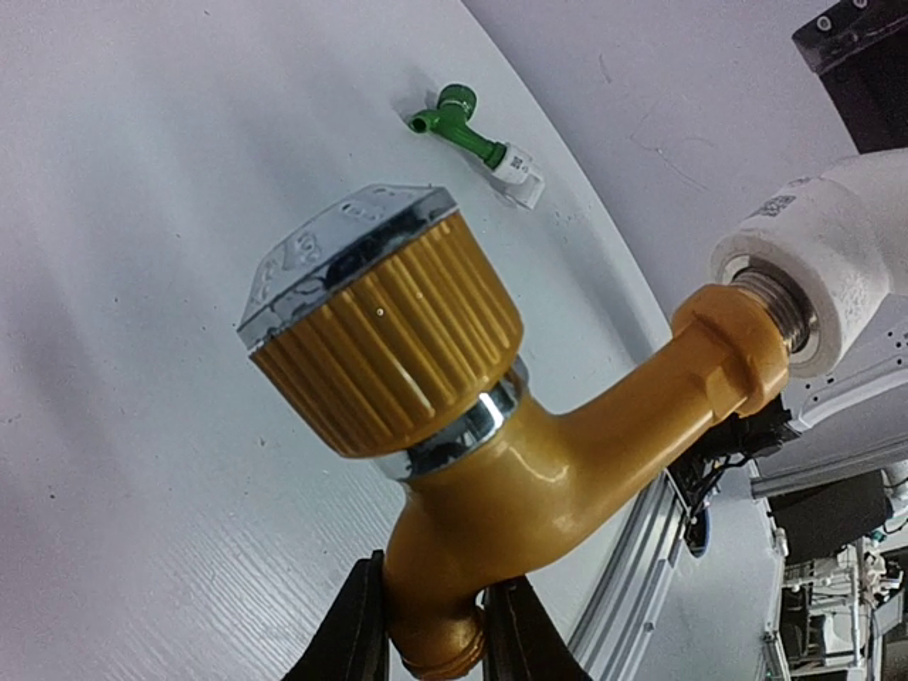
Should the photographer's focus distance for the ribbed knob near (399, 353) be set nearer or farther compared with that for the green faucet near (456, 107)?
Answer:
Nearer
Under the convention that brightness falls off with distance from the lens in a depth image, which object shows up more dimly, the green faucet or the ribbed knob?
Answer:
The green faucet
